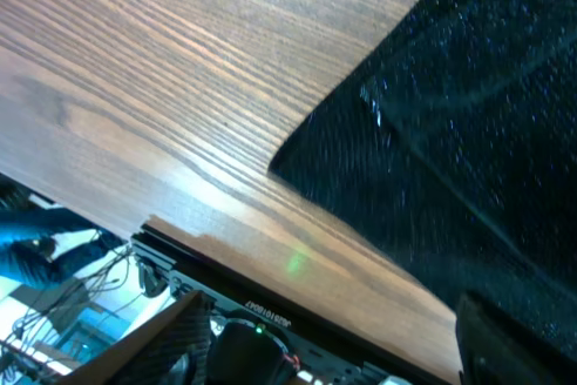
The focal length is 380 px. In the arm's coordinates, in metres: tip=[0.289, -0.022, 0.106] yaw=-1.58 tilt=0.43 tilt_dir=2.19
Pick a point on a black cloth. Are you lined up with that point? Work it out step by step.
Black cloth: pixel (503, 149)
Spot straight below the gripper: (420, 102)
Error right in the picture ≈ 0.041 m
Error up in the picture ≈ -0.014 m
Picture right, in the arm's axes = (cos(yaw), sin(yaw)) = (cos(-1.58), sin(-1.58)) = (-0.009, -1.000)
Picture up, in the arm's axes = (-sin(yaw), cos(yaw)) = (1.000, -0.009)
Move = error right × picture right + error up × picture up = 0.041 × (-0.009, -1.000) + (-0.014) × (1.000, -0.009) = (-0.014, -0.041) m
New position = tip + move = (0.289, -0.022) + (-0.014, -0.041) = (0.275, -0.063) m
Distance to move = √((-0.014)² + (-0.041)²) = 0.043 m
Lined up (within 0.02 m)? 0.043 ≥ 0.02, so no
